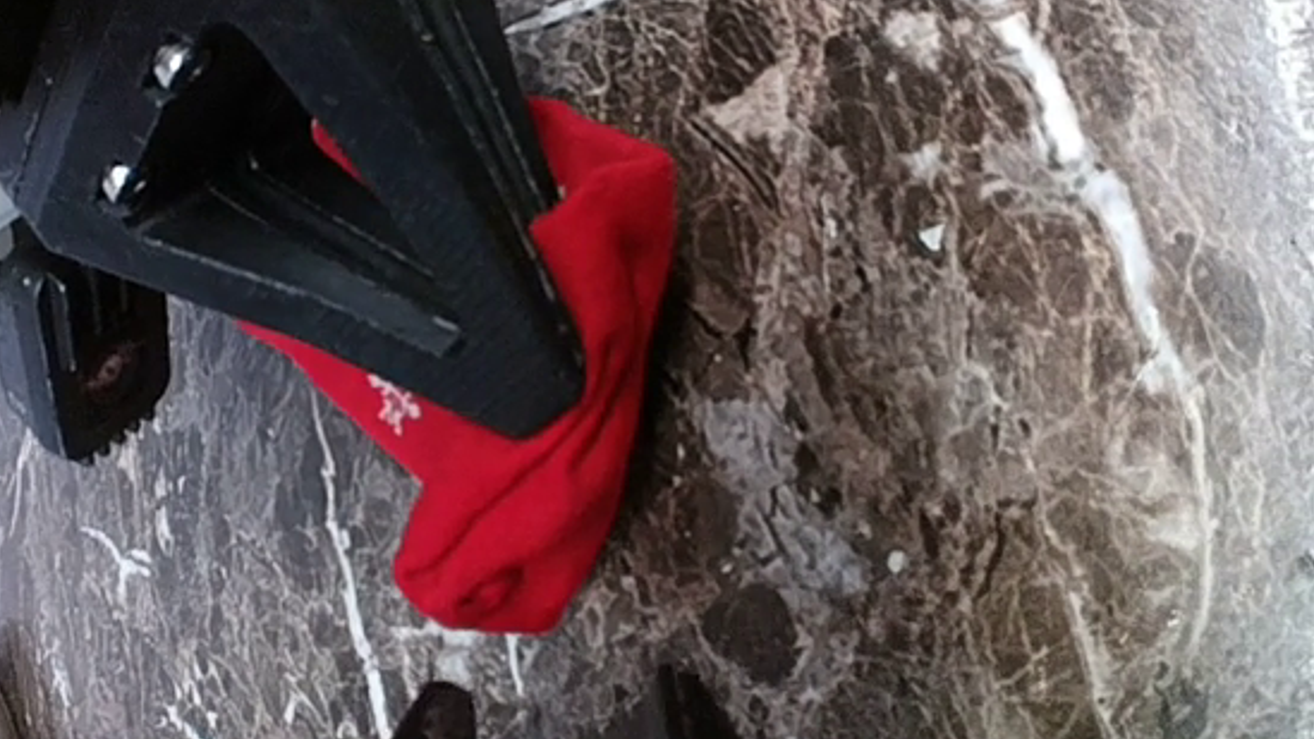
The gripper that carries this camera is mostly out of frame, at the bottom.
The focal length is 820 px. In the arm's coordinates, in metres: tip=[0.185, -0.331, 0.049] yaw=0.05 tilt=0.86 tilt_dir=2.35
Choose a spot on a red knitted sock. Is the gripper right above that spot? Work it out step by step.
Red knitted sock: at (511, 517)
Going straight down, the gripper lands at: (712, 639)
Error right in the picture ≈ -0.012 m
Error up in the picture ≈ 0.024 m
Picture right, in the arm's axes = (cos(yaw), sin(yaw)) = (cos(0.05), sin(0.05)) = (0.999, 0.050)
Picture up, in the arm's axes = (-sin(yaw), cos(yaw)) = (-0.050, 0.999)
Move = error right × picture right + error up × picture up = -0.012 × (0.999, 0.050) + 0.024 × (-0.050, 0.999) = (-0.013, 0.023) m
Target = tip + move = (0.185, -0.331) + (-0.013, 0.023) = (0.172, -0.308) m
Distance to move = √((-0.013)² + 0.023²) = 0.026 m
Lined up (within 0.02 m)? 0.026 ≥ 0.02, so no
